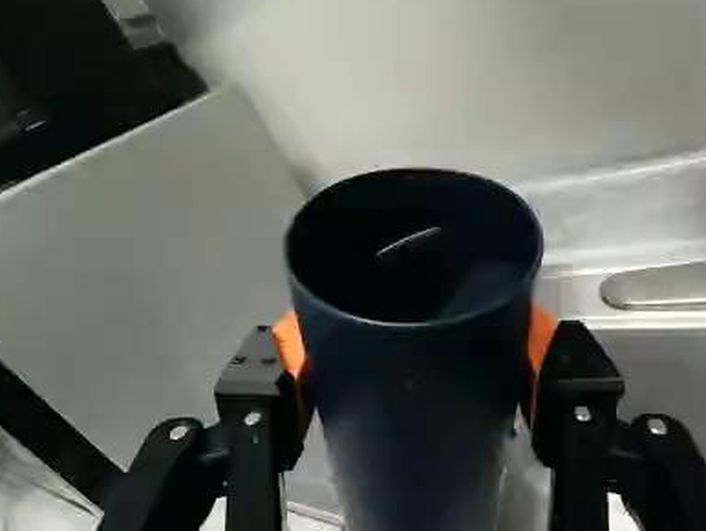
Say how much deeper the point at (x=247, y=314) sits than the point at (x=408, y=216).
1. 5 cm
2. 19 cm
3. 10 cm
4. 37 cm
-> 4
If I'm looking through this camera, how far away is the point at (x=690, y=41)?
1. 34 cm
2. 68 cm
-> 1
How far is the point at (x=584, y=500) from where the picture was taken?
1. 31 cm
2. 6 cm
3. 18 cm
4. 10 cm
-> 4
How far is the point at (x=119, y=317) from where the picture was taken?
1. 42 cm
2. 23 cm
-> 1
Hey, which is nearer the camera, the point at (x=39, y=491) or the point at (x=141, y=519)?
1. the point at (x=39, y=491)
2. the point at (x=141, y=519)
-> 2
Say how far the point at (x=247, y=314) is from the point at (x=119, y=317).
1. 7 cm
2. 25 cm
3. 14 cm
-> 3
